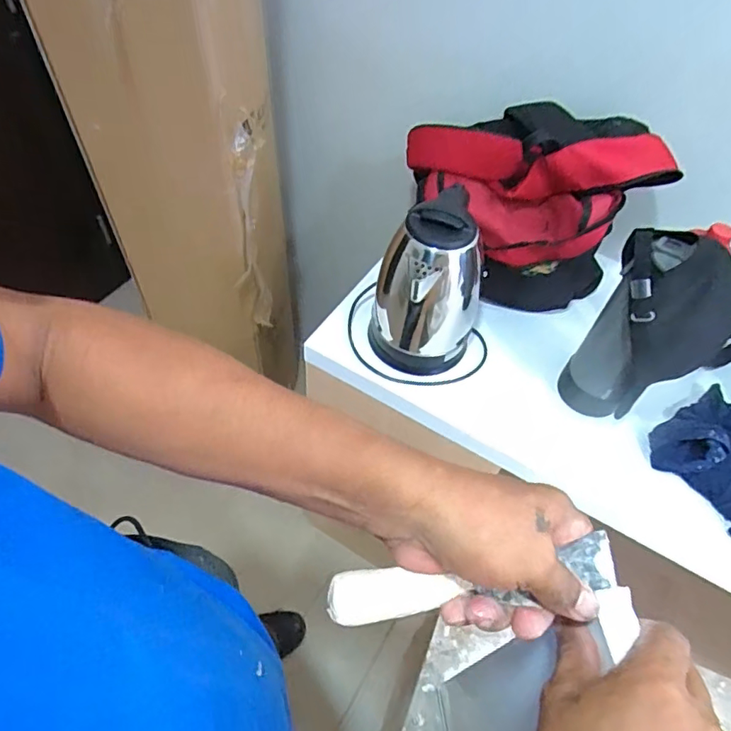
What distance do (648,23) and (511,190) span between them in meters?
0.685

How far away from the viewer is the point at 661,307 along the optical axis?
0.593 metres

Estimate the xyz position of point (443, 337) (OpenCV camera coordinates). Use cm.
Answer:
(12.0, -4.3, 81.5)

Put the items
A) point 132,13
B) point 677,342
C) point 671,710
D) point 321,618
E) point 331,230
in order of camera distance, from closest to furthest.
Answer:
point 671,710
point 677,342
point 132,13
point 321,618
point 331,230

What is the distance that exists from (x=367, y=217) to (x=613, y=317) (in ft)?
3.099

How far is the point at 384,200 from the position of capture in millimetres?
1437

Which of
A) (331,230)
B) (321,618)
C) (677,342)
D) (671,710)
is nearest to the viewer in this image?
(671,710)

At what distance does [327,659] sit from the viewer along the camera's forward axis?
1256 mm

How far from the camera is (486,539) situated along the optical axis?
270mm

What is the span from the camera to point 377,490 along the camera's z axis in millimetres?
282

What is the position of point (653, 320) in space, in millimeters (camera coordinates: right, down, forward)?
(325, -51, 602)

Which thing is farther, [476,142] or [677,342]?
[476,142]

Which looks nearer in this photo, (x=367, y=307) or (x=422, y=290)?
(x=422, y=290)

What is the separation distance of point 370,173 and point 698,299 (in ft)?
3.138

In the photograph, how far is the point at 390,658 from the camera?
1239mm

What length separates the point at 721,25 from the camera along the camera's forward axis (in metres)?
1.098

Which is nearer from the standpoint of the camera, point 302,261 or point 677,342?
point 677,342

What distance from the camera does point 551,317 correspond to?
880 mm

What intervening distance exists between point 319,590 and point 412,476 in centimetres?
121.8

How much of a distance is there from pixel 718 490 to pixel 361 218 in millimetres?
1093

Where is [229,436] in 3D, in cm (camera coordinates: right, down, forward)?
(-7.6, 4.0, 29.9)

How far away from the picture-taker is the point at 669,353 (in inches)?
24.77

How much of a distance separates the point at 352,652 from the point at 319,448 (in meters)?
1.158
